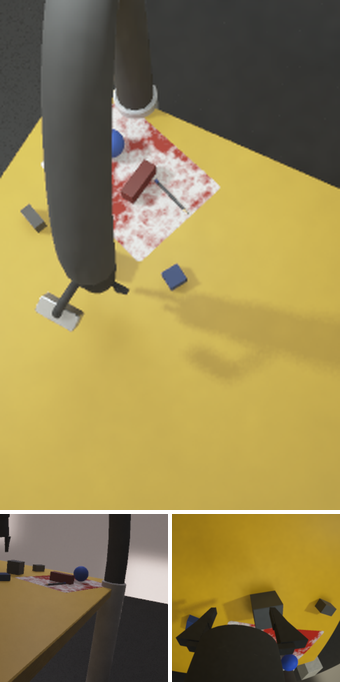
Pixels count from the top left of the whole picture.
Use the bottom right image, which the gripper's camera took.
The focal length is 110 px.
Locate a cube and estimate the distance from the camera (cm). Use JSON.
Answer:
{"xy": [263, 608], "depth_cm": 16.2}

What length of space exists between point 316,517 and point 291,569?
0.106 metres

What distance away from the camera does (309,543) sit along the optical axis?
0.164 m

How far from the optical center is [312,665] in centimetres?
149.3

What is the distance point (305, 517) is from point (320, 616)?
231 mm

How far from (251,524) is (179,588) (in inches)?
6.28

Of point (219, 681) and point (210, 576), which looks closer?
point (219, 681)

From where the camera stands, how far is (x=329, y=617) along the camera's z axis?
0.893 feet

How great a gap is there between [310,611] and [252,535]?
0.204 metres

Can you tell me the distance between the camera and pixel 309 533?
6.07 inches

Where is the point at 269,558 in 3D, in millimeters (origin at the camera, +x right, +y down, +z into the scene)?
(22, -62, 170)

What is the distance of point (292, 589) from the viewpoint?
206mm

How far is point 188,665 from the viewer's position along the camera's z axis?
315mm

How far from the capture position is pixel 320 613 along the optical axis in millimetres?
256

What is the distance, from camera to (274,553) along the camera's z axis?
0.167 m

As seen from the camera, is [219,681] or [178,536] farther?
[178,536]

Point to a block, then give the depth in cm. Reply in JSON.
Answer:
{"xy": [325, 607], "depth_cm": 21.1}

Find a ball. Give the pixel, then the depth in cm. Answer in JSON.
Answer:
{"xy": [289, 662], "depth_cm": 29.0}

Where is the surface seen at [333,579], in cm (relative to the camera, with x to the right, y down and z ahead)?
(17.1, -4.1, 20.8)
